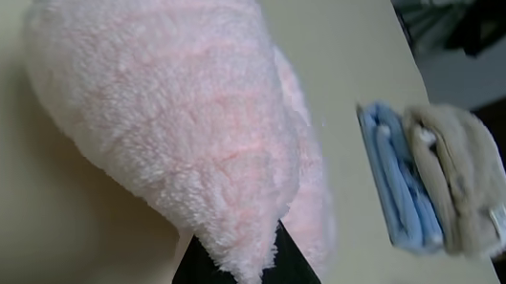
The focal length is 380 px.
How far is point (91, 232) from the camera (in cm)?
17.0
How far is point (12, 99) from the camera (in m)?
0.166
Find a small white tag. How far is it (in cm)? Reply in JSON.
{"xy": [498, 212], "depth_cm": 37.6}
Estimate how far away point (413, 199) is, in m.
0.390
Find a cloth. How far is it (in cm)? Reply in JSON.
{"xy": [413, 227], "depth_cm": 37.7}
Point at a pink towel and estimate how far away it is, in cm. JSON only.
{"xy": [156, 67], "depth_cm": 8.8}
